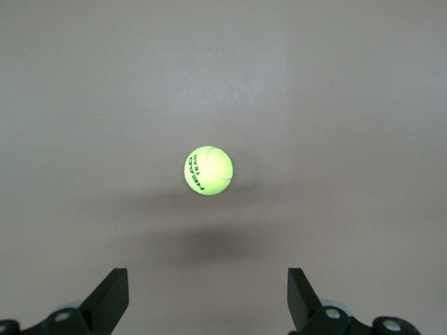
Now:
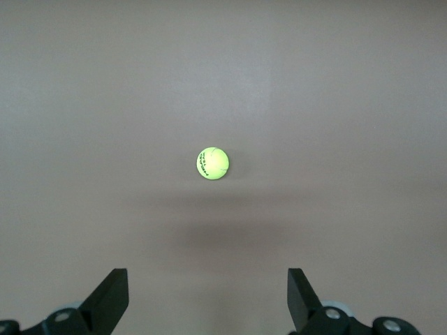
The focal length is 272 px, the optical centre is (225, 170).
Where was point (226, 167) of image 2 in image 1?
[230, 175]
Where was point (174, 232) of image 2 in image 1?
[156, 276]
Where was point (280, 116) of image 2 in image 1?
[302, 96]
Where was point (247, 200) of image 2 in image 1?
[261, 221]
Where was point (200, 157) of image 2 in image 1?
[190, 162]
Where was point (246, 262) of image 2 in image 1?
[263, 310]
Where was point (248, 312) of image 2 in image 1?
out of view
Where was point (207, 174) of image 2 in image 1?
[201, 187]
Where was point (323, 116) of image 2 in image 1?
[362, 94]
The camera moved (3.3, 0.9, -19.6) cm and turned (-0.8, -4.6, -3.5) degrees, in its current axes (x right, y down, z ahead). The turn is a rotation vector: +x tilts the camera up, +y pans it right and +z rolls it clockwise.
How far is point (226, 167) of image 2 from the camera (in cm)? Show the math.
Match in image 1: (230, 175)
Lens distortion: small
Without the rotation = (230, 175) rotated by (0.8, 4.6, 3.5) degrees = (252, 172)
Parallax in x = 252 − 226 = 26 px
Pixels from centre = 252 − 225 = 27 px
Depth = (focal length × move right − pixels from centre × move ahead) / parallax = (272 × 3.3 − 27 × (-19.6)) / 26 = (897.6 − (-529.2)) / 26 = 1426.8 / 26 = 54.9 cm
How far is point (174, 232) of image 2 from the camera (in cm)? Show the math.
Match in image 1: (156, 276)
Lens distortion: small
Without the rotation = (156, 276) rotated by (0.8, 4.6, 3.5) degrees = (173, 266)
Parallax in y = 266 − 232 = 34 px
Pixels from centre = 266 − 170 = 96 px
Depth = (focal length × move down − pixels from centre × move ahead) / parallax = (272 × 0.9 − 96 × (-19.6)) / 34 = (244.8 − (-1881.6)) / 34 = 2126.4 / 34 = 62.5 cm
